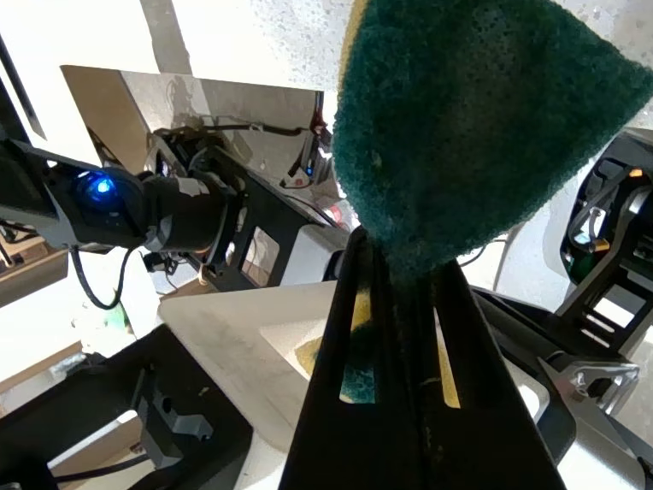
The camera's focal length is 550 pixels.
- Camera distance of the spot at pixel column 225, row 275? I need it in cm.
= 67
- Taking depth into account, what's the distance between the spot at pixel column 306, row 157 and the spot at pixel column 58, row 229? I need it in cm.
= 157
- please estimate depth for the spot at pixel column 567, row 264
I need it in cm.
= 105
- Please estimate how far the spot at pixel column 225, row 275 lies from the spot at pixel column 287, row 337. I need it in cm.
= 33
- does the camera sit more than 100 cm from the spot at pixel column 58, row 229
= no
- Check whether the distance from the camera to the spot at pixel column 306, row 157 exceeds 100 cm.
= yes
